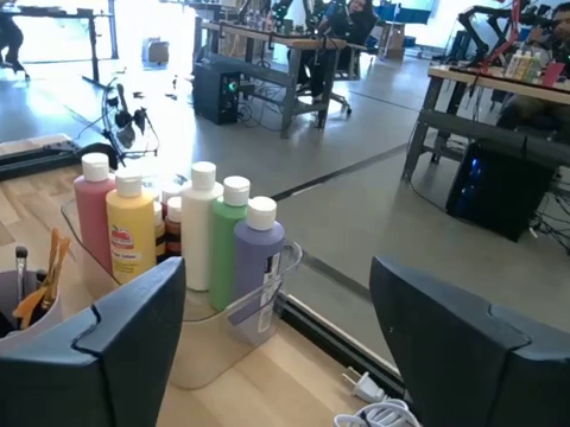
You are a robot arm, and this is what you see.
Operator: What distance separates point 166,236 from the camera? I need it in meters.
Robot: 0.48 m
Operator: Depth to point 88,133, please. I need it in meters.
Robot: 2.91 m
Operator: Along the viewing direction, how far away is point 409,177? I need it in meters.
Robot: 3.06 m
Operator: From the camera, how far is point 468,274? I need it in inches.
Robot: 83 in
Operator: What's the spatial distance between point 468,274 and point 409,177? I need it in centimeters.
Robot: 112 cm
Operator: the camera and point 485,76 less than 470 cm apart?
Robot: yep
